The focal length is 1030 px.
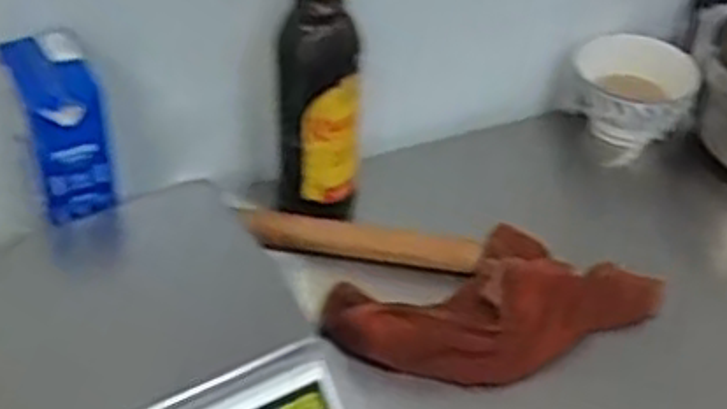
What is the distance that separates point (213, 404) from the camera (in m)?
0.692

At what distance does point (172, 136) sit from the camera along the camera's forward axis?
1.052m

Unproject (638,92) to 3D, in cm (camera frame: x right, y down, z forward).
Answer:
(32.3, -13.2, 120.3)

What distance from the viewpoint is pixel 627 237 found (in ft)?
3.751

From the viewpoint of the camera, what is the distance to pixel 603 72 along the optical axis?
1.185m

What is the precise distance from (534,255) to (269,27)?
31.4 centimetres

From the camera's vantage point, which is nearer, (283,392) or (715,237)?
(283,392)

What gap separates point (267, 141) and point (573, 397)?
0.405m

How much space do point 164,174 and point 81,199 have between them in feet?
0.769

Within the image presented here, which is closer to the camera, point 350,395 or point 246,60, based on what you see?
point 350,395

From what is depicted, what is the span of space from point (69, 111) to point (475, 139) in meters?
0.504

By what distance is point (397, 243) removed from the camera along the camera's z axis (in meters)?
0.950

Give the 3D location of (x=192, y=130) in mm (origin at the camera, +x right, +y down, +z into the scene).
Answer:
(-174, -75, 1046)

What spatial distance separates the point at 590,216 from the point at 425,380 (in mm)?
397

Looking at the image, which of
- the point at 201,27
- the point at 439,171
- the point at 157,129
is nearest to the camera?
the point at 201,27

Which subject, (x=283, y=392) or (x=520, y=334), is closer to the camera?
(x=283, y=392)

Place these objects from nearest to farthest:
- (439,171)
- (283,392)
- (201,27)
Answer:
(283,392), (201,27), (439,171)

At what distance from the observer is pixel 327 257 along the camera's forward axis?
37.93 inches

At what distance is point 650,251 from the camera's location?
1.141 m

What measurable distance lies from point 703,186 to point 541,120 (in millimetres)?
189

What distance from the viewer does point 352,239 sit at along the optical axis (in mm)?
959

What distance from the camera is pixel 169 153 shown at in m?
1.066

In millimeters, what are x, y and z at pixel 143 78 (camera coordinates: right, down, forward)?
(-215, -124, 1007)
